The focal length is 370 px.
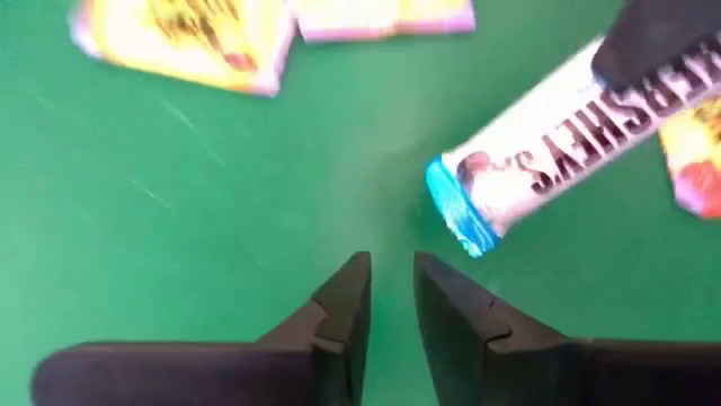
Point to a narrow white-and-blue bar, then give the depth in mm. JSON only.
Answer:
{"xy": [564, 142], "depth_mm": 102}

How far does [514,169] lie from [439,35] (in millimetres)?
95

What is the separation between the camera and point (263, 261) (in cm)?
13.6

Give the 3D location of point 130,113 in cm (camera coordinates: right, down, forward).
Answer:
(-9.2, -3.7, 14.3)

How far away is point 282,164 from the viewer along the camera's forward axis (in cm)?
14.6

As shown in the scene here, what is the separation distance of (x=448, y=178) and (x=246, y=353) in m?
0.091

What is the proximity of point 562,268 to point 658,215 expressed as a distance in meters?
0.057

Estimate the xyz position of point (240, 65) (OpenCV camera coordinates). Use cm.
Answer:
(-5.1, -5.8, 15.0)

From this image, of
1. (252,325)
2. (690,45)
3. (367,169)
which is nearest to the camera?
(690,45)

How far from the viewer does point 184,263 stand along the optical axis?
13.2cm

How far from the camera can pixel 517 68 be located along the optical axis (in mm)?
174

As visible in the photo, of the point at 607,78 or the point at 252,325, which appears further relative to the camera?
the point at 252,325

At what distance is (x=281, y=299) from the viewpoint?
13.4 centimetres

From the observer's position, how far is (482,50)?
17.4cm

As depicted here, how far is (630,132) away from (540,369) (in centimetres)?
8.1

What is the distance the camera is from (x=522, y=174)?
107 mm

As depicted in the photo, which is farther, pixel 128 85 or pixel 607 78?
pixel 128 85

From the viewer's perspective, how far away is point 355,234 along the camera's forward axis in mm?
143
